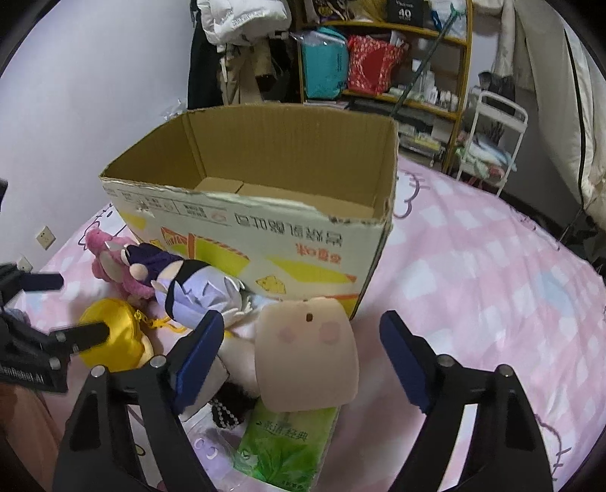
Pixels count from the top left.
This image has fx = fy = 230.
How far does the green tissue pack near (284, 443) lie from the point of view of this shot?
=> 10.0 cm
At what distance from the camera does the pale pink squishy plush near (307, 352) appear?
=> 10.3 cm
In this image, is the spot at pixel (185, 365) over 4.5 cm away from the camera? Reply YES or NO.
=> YES
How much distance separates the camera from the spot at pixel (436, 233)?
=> 23.5 cm
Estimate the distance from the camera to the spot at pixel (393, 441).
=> 11.2 cm
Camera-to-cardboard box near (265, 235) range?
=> 11.9 cm
